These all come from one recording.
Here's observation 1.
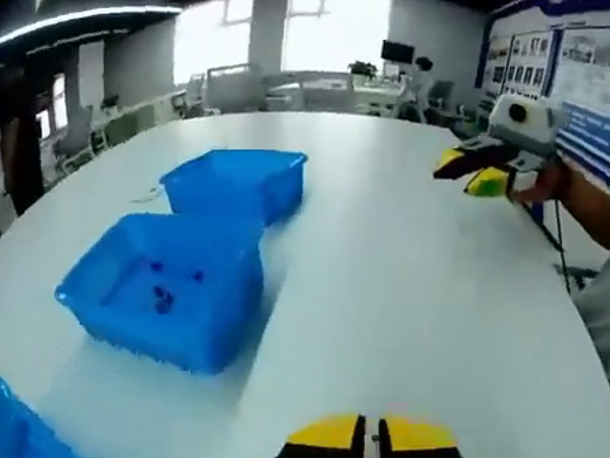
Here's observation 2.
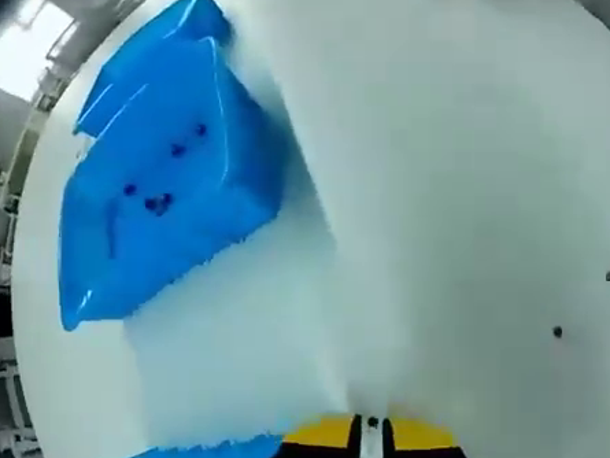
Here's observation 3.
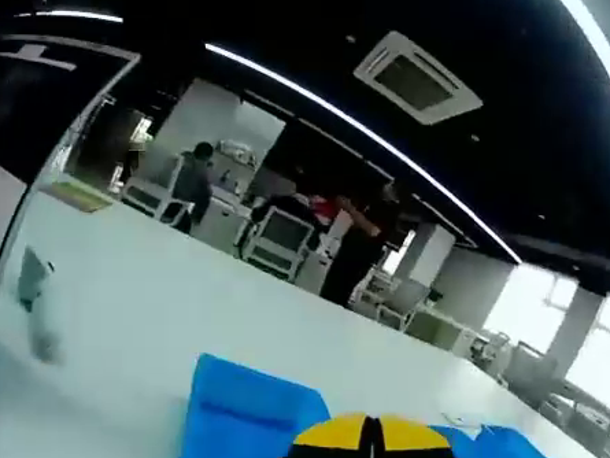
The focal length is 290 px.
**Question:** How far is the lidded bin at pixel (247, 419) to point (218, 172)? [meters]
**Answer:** 3.674 m

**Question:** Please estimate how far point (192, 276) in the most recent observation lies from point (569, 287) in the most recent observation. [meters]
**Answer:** 5.425 m

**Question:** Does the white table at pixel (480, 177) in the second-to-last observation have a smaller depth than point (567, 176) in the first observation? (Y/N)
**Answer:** Y

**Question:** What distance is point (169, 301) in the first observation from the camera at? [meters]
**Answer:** 0.229 m

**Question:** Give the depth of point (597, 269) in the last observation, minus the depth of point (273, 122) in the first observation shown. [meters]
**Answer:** 1.697 m

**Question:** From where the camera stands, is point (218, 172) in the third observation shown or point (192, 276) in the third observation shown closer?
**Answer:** point (192, 276) in the third observation shown

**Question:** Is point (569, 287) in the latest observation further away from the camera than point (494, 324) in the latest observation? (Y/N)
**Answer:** N

